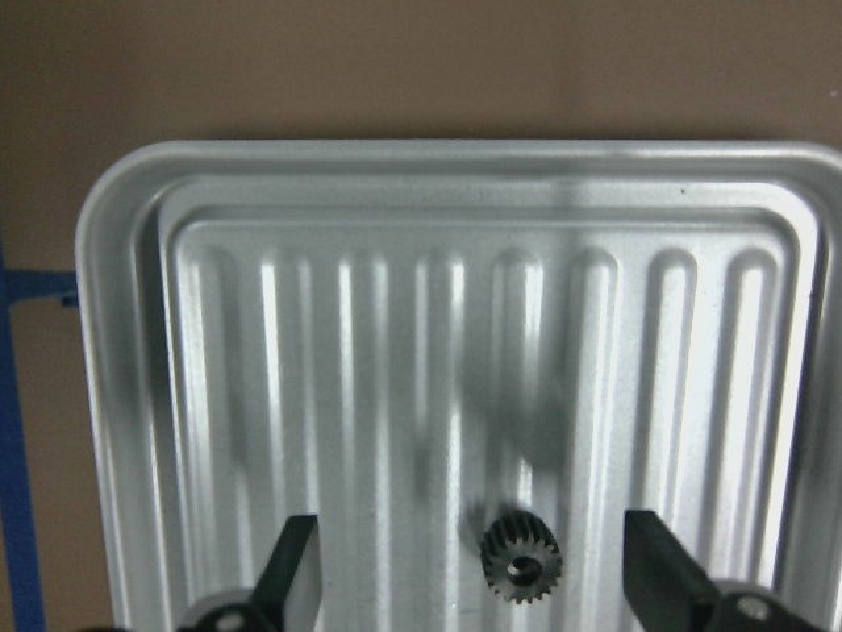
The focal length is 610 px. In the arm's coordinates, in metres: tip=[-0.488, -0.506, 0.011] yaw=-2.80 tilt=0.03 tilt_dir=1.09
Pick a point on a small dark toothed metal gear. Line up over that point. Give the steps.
Small dark toothed metal gear: pixel (519, 549)
Where the gripper would land: (466, 512)
Offset right in the picture ≈ 0.014 m
Offset up in the picture ≈ -0.006 m
Picture right, in the arm's axes = (cos(yaw), sin(yaw)) = (cos(-2.80), sin(-2.80)) = (-0.942, -0.335)
Picture up, in the arm's axes = (-sin(yaw), cos(yaw)) = (0.335, -0.942)
Move = offset right × picture right + offset up × picture up = 0.014 × (-0.942, -0.335) + (-0.006) × (0.335, -0.942) = (-0.015, 0.001) m
Target = tip + move = (-0.488, -0.506) + (-0.015, 0.001) = (-0.503, -0.505) m
Length of the move = √((-0.015)² + 0.001²) = 0.015 m
Lined up to begin with (within 0.02 m)? 0.015 < 0.02, so yes
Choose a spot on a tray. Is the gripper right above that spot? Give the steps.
Tray: pixel (399, 339)
Where the gripper would land: (466, 512)
Offset right in the picture ≈ -0.017 m
Offset up in the picture ≈ 0.051 m
Picture right, in the arm's axes = (cos(yaw), sin(yaw)) = (cos(-2.80), sin(-2.80)) = (-0.942, -0.335)
Picture up, in the arm's axes = (-sin(yaw), cos(yaw)) = (0.335, -0.942)
Move = offset right × picture right + offset up × picture up = -0.017 × (-0.942, -0.335) + 0.051 × (0.335, -0.942) = (0.033, -0.042) m
Target = tip + move = (-0.488, -0.506) + (0.033, -0.042) = (-0.455, -0.548) m
Length of the move = √(0.033² + (-0.042)²) = 0.053 m
Lined up (within 0.02 m)? 0.053 ≥ 0.02, so no
